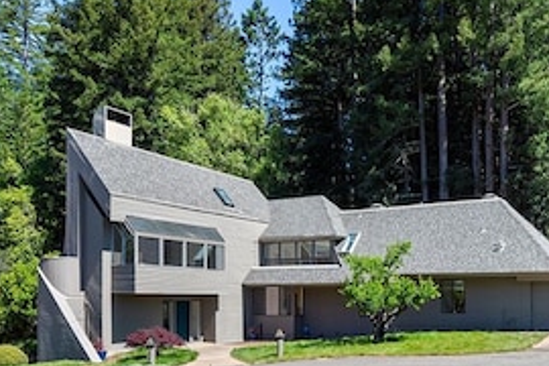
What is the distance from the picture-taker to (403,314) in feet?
85.4

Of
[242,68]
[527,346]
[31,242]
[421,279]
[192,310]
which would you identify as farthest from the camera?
[242,68]

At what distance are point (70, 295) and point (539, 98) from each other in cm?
2051

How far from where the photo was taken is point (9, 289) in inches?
1092

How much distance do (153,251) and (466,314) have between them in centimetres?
1237

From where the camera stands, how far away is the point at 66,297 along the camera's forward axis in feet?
77.3

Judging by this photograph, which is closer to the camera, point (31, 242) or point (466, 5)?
point (466, 5)

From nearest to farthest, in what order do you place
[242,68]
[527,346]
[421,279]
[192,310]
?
[527,346]
[421,279]
[192,310]
[242,68]

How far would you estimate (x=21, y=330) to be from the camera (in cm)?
2751

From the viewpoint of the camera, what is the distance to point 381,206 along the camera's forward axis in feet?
103

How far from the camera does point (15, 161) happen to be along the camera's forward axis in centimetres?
4155

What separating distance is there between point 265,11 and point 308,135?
19545mm

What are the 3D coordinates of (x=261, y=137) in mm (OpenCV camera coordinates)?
(-585, -2559, 37575)

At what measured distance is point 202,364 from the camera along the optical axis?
66.1 ft

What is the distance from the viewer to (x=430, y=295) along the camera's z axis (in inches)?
824

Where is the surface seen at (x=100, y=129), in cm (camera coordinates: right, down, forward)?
(-696, -213, 2820)

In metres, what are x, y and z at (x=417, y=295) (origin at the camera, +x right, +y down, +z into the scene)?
(4.87, 3.84, 20.90)

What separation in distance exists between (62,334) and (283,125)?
1882 cm

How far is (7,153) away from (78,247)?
759 inches

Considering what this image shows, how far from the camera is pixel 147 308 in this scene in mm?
25732

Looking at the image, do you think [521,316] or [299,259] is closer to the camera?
[521,316]

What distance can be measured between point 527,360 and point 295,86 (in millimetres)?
24663

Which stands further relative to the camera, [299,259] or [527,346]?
[299,259]
